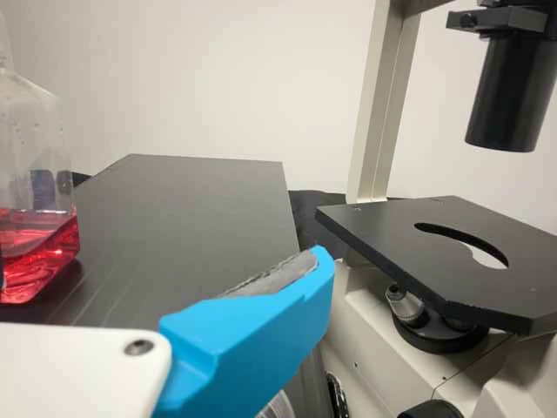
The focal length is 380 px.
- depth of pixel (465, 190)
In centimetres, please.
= 104.8
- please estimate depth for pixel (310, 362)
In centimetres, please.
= 20.1
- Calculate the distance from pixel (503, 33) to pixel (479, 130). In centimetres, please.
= 6.2
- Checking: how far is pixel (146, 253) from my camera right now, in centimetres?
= 29.9
